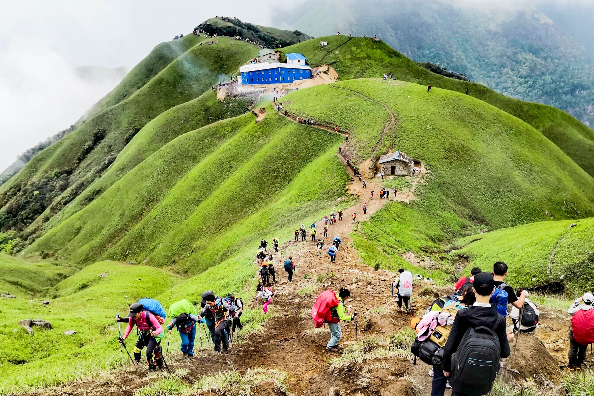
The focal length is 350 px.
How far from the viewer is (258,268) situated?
28.0 m

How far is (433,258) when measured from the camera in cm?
3349

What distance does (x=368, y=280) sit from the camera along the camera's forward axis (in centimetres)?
2061

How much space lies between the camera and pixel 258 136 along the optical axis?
243 ft

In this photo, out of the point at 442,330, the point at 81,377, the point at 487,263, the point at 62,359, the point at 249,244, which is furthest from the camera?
the point at 249,244

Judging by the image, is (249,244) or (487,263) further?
(249,244)

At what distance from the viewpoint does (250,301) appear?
20.8 m

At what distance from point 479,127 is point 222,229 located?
4963 centimetres

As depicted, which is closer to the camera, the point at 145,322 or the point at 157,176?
the point at 145,322

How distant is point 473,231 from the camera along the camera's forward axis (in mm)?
43700

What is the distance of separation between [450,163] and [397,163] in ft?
32.3

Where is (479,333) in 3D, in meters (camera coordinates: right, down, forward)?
(2.87, 2.13, 5.53)

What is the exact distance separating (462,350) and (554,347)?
8330mm

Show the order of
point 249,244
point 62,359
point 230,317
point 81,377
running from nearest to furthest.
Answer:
1. point 81,377
2. point 230,317
3. point 62,359
4. point 249,244

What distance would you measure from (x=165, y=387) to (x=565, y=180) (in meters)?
72.2

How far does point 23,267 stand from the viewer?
58343 mm

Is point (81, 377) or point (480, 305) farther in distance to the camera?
point (81, 377)

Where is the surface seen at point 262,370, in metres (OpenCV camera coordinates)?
(-1.02, 5.09, 10.63)

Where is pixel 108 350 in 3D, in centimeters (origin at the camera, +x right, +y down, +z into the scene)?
(-1180, 952, 2274)

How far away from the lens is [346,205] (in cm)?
4240

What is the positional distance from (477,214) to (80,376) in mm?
47272

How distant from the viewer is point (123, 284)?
4635 cm

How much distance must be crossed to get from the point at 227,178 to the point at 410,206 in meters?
36.9
